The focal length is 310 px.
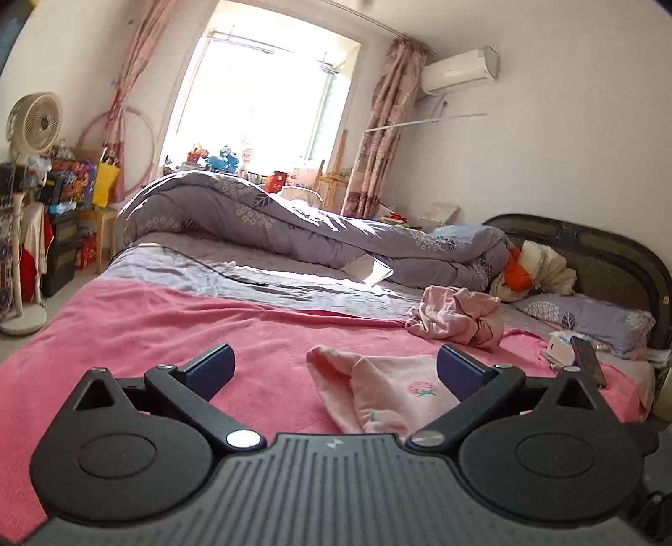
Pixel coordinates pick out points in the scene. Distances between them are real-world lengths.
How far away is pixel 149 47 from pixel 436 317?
2.657 m

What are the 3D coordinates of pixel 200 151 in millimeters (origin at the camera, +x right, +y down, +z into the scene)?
(-1331, -1156, 2659)

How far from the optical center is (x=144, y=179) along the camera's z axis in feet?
6.641

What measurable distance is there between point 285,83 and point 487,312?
318.0 centimetres

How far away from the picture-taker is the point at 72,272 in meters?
1.456

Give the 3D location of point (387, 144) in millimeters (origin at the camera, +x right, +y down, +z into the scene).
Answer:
(412, -1080, 2494)

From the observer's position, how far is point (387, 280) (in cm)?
122.1

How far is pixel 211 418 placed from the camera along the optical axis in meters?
0.068

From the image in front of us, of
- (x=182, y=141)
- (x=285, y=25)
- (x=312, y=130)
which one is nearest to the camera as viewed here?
(x=285, y=25)

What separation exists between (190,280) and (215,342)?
0.830 feet

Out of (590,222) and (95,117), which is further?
(95,117)

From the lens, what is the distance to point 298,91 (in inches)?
116.14

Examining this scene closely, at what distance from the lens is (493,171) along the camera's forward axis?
1966mm

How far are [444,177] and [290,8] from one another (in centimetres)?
209.2

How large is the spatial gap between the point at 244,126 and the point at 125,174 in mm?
1391

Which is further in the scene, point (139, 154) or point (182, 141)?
point (182, 141)

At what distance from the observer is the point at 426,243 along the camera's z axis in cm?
134.4

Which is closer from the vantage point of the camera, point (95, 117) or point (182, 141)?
point (95, 117)

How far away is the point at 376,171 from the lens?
2512 mm

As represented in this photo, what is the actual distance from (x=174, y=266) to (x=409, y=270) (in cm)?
90.9

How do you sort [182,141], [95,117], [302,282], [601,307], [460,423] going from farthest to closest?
[182,141] → [95,117] → [601,307] → [302,282] → [460,423]

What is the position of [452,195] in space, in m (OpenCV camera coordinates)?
(0.894, -0.603, 2.300)

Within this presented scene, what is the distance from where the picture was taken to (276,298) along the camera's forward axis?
638 millimetres
